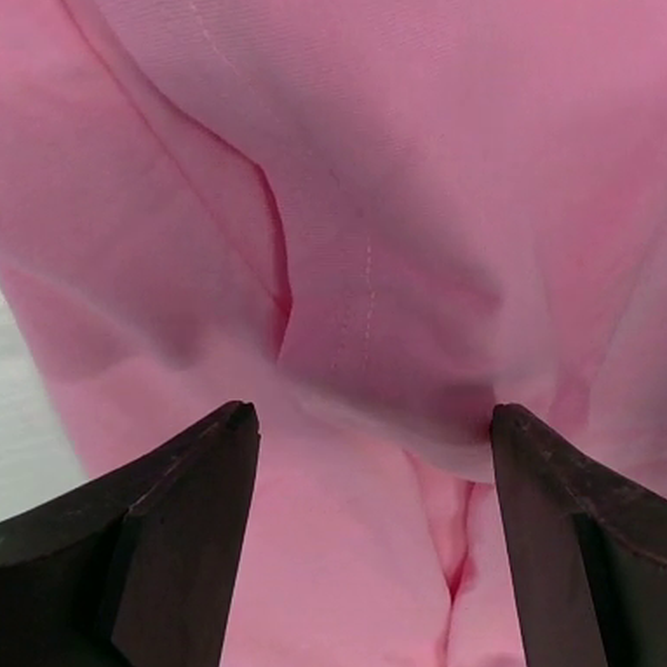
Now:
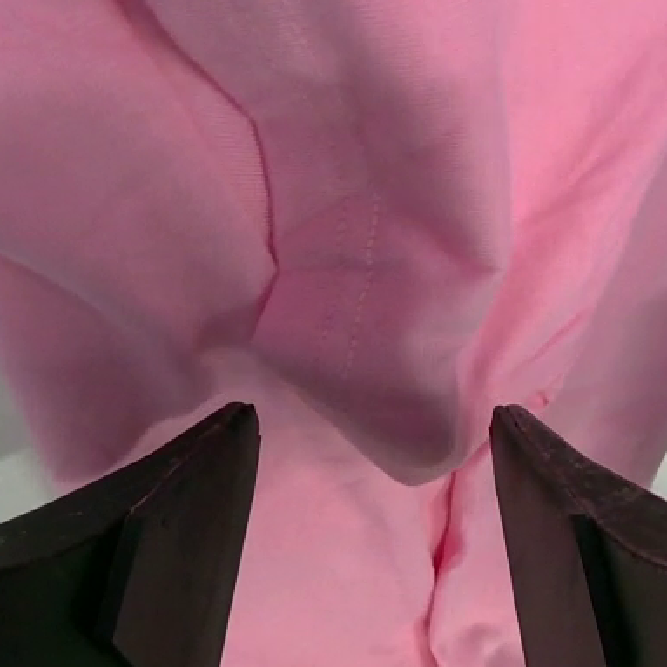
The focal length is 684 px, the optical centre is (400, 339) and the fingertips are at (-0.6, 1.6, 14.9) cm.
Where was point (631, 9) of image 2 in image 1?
[620, 62]
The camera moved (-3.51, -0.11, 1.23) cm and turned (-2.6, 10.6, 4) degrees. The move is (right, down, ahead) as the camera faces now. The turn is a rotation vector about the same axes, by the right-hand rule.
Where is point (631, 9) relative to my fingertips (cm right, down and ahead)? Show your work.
Match in image 1: (620, 62)
Lens distortion: small
Corrected for the turn = (620, 62) rotated by (2.6, -10.6, -4) degrees = (470, 26)
Shift in x = 470 - 631 = -161 px
Pixels from centre = 470 - 400 = 70 px
Depth = (focal length * move right - pixels from centre * move ahead) / shift = (684 * (-3.51) - 70 * 1.23) / (-161) = (-2400.84 - 86.1) / (-161) = -2486.94 / (-161) = 15.4 cm
Right of the camera = (x - centre x) * depth / focal length = (631 - 400) * 15.4 / 684 = 5.2 cm
Down from the camera = (y - centre y) * depth / focal length = (9 - 339) * 15.4 / 684 = -7.4 cm
From the fingertips = (right, down, depth) - fingertips = (5.2, -7.4, 15.4) - (-0.6, 1.6, 14.9) = (5.8, -9.0, 0.5) cm
If I closed now, would that point be between the fingertips? no
